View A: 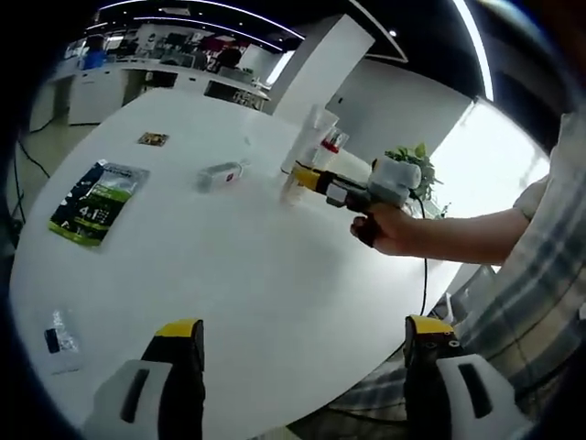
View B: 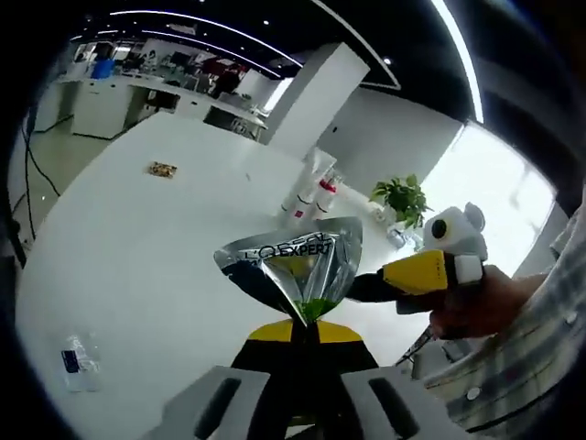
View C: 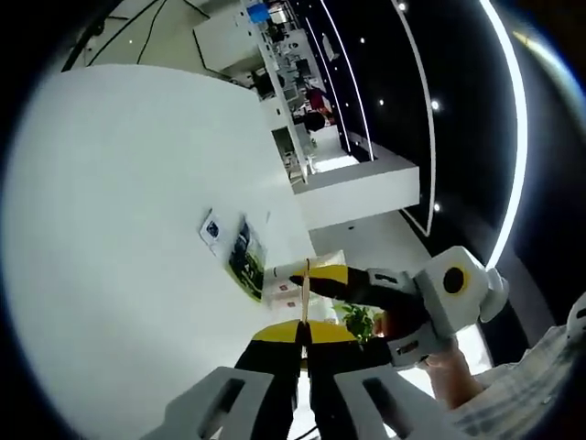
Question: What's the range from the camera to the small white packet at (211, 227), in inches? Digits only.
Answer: 11.2

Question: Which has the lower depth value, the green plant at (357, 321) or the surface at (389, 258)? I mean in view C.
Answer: green plant at (357, 321)

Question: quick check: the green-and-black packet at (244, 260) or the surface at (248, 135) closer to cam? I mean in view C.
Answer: green-and-black packet at (244, 260)

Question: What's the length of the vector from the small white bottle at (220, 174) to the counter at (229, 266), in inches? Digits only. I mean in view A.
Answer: 6.0

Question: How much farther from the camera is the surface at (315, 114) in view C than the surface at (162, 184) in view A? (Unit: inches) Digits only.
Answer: 134.1

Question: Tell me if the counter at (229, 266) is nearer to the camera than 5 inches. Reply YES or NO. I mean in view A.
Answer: NO

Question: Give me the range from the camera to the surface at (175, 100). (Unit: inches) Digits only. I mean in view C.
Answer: 8.3

